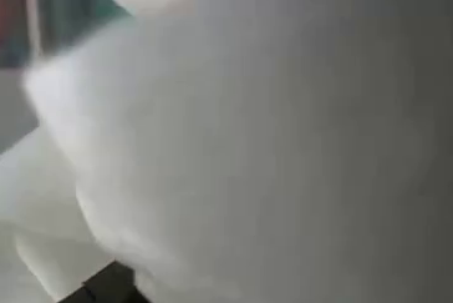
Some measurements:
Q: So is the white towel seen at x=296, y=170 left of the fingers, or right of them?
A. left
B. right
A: B
